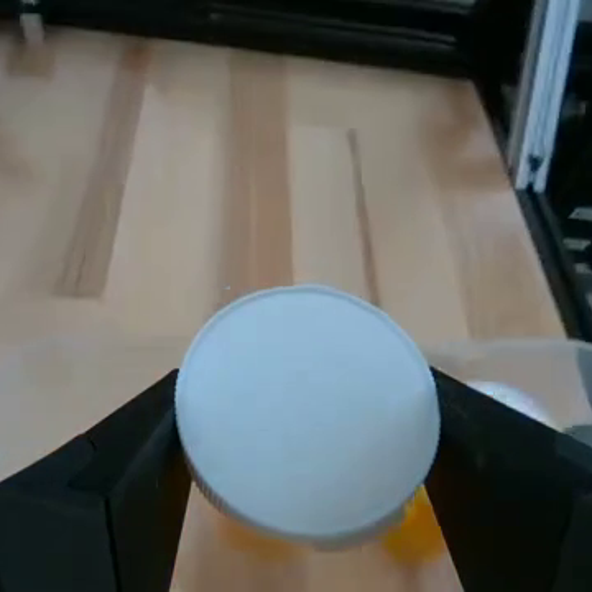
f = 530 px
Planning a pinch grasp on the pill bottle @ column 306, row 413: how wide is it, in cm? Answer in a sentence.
To fit around the pill bottle @ column 306, row 413, the fingers should spread 4.3 centimeters.

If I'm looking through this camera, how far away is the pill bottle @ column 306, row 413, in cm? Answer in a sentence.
The pill bottle @ column 306, row 413 is at a depth of 8.5 centimeters.

